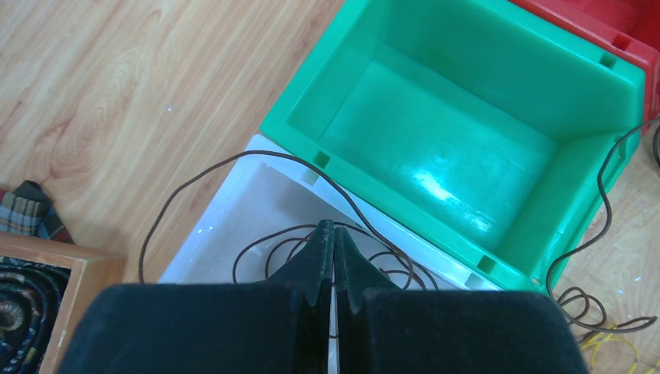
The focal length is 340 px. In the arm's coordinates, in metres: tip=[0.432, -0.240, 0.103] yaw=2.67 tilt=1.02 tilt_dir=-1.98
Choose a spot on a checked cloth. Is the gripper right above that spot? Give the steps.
Checked cloth: pixel (27, 206)
Where the gripper would land: (347, 235)
Offset right in the picture ~ -0.226 m
Offset up in the picture ~ 0.015 m
Picture right, in the arm's axes = (cos(yaw), sin(yaw)) = (cos(2.67), sin(2.67)) = (-0.891, 0.454)
Picture up, in the arm's axes = (-sin(yaw), cos(yaw)) = (-0.454, -0.891)
Move = offset right * picture right + offset up * picture up = -0.226 * (-0.891, 0.454) + 0.015 * (-0.454, -0.891) = (0.195, -0.116) m
New position = tip + move = (0.432, -0.240) + (0.195, -0.116) = (0.627, -0.356) m
Distance to move = sqrt(0.195**2 + (-0.116)**2) = 0.227 m
Lined up (within 0.02 m)? 0.227 >= 0.02, so no
